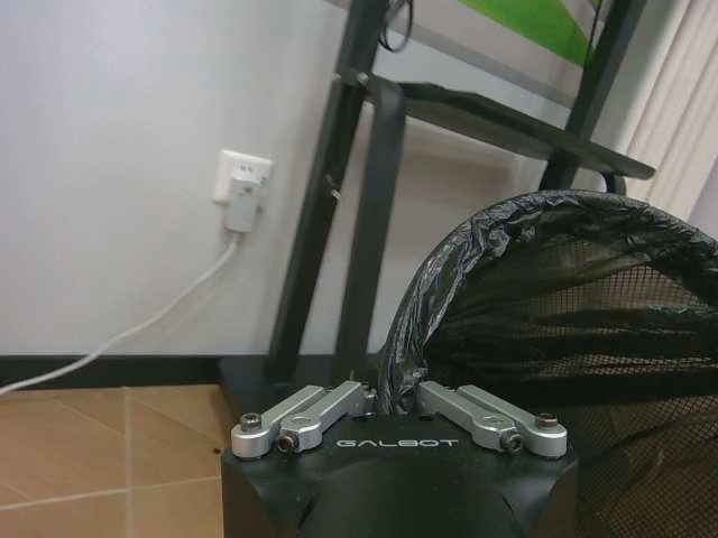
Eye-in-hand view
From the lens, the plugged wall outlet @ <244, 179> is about 70.5cm away.
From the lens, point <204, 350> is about 81.0cm away.
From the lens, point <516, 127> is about 56.0cm away.
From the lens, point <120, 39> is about 58.1cm away.
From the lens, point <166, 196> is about 68.1cm away.
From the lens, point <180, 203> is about 69.4cm away.
